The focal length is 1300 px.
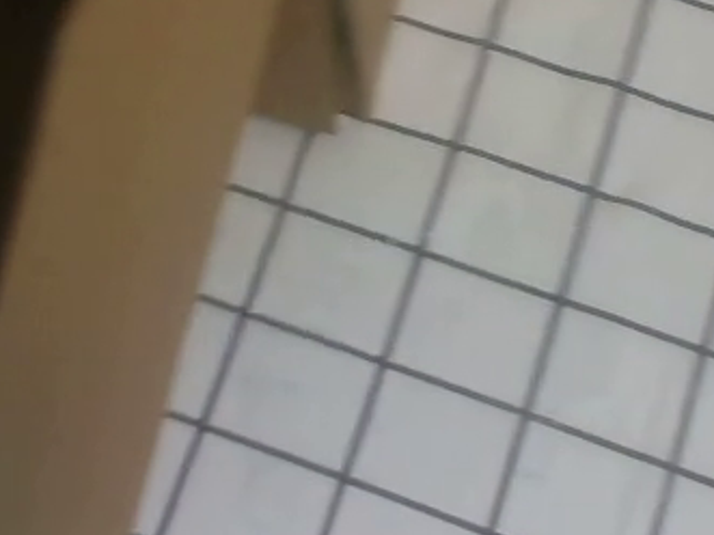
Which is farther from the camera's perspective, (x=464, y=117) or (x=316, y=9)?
(x=464, y=117)

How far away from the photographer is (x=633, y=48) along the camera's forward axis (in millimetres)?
459

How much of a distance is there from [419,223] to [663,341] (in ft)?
0.297

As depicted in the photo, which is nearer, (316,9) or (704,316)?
(316,9)

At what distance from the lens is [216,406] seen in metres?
0.429

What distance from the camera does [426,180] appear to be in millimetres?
448

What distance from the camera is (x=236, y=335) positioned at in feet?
1.430

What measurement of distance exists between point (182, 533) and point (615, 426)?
143 mm

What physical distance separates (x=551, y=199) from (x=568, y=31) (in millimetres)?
65

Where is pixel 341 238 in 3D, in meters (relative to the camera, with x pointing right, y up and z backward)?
(-0.005, 0.010, -0.444)

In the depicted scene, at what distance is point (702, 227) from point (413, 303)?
0.333 feet

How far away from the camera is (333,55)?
0.390 metres

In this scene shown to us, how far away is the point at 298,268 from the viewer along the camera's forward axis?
441mm

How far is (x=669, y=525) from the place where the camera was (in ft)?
1.348

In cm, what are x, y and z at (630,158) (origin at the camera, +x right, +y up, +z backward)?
(9.5, 3.8, -44.7)

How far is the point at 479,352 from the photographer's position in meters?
0.430
